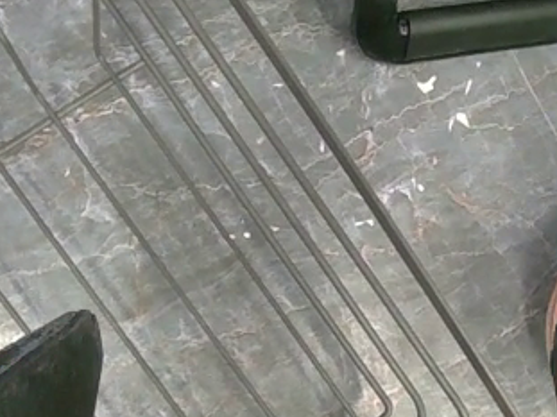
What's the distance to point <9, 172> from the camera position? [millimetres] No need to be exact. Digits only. 352
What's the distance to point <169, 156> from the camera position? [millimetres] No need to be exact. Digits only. 351
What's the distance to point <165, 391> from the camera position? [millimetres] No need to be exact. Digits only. 348
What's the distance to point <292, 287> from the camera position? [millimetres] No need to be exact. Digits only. 369
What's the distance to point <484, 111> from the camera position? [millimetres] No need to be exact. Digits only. 393
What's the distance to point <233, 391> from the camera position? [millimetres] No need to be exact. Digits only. 360
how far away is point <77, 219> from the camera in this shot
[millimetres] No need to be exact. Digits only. 356
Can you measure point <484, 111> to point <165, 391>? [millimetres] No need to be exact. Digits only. 209
